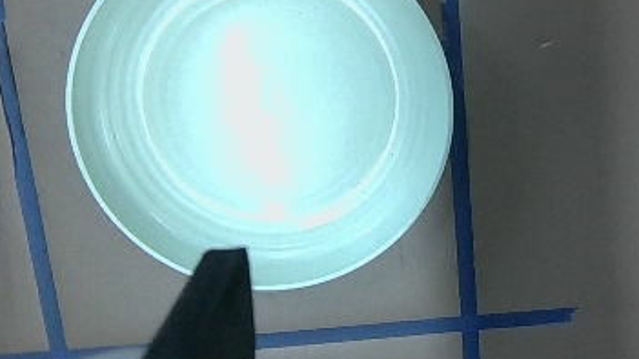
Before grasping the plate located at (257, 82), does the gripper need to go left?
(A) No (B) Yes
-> B
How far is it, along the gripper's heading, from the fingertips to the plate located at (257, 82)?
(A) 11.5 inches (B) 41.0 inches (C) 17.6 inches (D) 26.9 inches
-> A
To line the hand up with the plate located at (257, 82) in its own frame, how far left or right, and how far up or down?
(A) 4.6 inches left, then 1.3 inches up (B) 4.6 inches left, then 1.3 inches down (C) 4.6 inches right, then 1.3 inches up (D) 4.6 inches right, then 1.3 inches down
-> B
